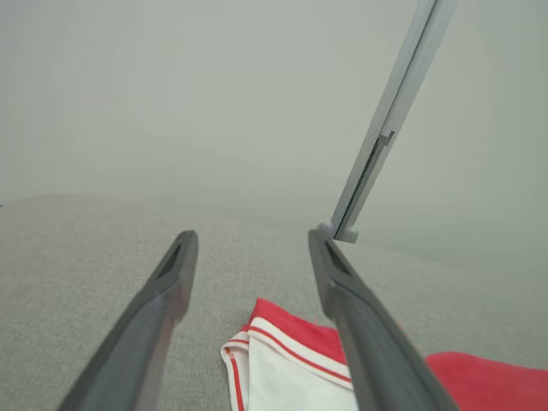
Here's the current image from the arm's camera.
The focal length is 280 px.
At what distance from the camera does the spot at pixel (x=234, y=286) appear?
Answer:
0.285 m.
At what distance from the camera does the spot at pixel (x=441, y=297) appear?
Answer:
0.361 m.
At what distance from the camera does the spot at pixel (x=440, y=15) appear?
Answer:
0.571 m.
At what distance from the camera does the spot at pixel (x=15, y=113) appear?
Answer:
0.634 m.
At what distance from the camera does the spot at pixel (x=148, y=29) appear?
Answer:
0.573 m.
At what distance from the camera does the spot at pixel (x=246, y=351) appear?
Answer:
0.219 m.
